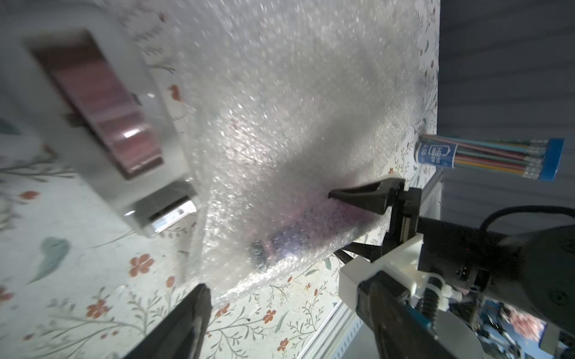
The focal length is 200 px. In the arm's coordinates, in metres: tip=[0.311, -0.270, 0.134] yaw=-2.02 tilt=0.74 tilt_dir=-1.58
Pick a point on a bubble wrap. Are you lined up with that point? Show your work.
Bubble wrap: pixel (302, 75)
Going straight down, the gripper lands at: (206, 219)
Gap right in the image: about 0.113 m
Gap up in the image: about 0.133 m
Image right, in the arm's axes = (cos(yaw), sin(yaw)) = (cos(-2.02), sin(-2.02)) = (-0.434, -0.901)
Image up, in the arm's axes = (-sin(yaw), cos(yaw)) = (0.901, -0.434)
Move = gap right * image right + gap up * image up = 0.113 * (-0.434, -0.901) + 0.133 * (0.901, -0.434) = (0.071, -0.160) m
New position = tip + move = (0.311, -0.270) + (0.071, -0.160) = (0.382, -0.430) m
Distance to move = sqrt(0.071^2 + (-0.160)^2) = 0.175 m
Lined up (within 0.02 m)? 0.175 >= 0.02, so no
